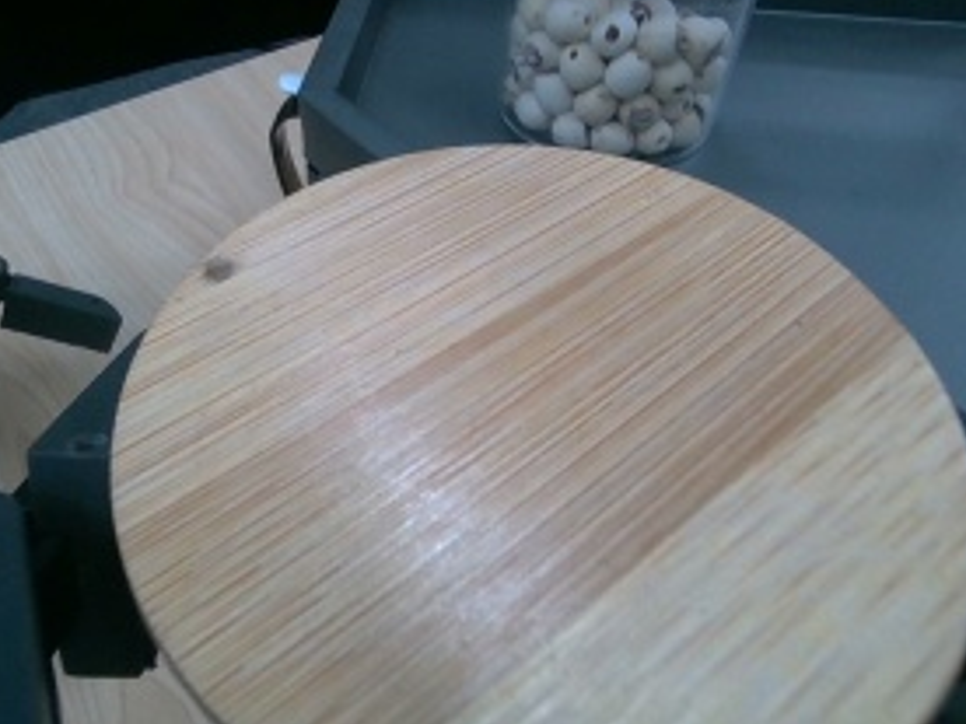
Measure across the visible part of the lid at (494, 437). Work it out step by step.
Physical span ≈ 7.6 cm
Endpoints: (117, 437), (964, 437)
Span in pixels = 964 - 117 = 847 px
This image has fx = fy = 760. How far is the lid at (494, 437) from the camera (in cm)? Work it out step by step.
Distance from the camera = focal length * physical span / span in pixels = 760 * 7.6 / 847 = 6.8 cm
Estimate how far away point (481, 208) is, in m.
0.089
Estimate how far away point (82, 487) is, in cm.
7.4
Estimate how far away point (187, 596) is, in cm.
5.9
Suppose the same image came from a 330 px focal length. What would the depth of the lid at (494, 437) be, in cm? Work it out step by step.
Distance from the camera = focal length * physical span / span in pixels = 330 * 7.6 / 847 = 3.0 cm
